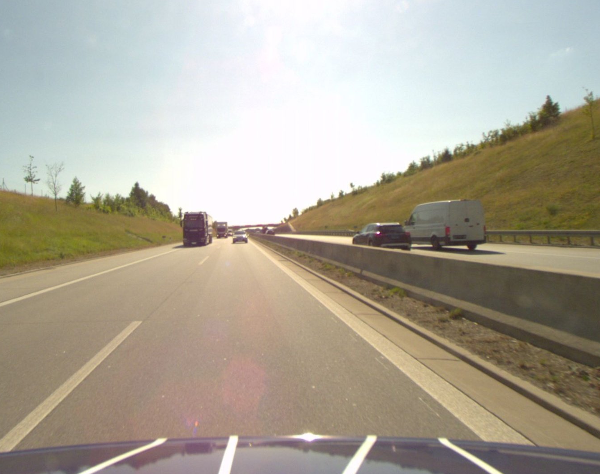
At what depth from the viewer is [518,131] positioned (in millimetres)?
71547

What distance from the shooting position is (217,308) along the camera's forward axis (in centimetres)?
856

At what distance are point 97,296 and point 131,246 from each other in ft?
99.8

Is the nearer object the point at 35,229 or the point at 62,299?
the point at 62,299

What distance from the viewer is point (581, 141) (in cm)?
4653

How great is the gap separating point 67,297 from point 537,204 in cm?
3351

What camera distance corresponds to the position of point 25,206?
32.7m

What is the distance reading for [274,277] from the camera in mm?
13788

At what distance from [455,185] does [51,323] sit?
54.8 m

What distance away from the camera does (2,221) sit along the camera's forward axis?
2319 centimetres

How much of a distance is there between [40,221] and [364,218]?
5298cm

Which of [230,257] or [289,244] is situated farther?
[289,244]

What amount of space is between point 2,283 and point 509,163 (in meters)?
53.9

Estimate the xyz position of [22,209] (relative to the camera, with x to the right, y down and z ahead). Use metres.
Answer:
(-22.47, -2.17, 29.34)

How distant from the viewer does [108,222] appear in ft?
153

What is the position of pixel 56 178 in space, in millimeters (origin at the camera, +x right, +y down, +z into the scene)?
(-24948, -5971, 37659)

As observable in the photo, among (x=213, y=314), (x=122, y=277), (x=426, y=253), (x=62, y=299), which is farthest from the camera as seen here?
(x=426, y=253)

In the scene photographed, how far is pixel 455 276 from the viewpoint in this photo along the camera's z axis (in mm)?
7285

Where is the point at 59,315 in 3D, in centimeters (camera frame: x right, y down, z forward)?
(-509, 165, 781)

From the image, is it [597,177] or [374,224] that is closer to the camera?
[597,177]

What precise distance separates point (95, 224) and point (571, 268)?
128 ft

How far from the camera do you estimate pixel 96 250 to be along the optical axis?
2926 cm

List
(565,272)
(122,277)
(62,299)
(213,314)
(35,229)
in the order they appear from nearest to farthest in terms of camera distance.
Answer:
(213,314) < (62,299) < (565,272) < (122,277) < (35,229)
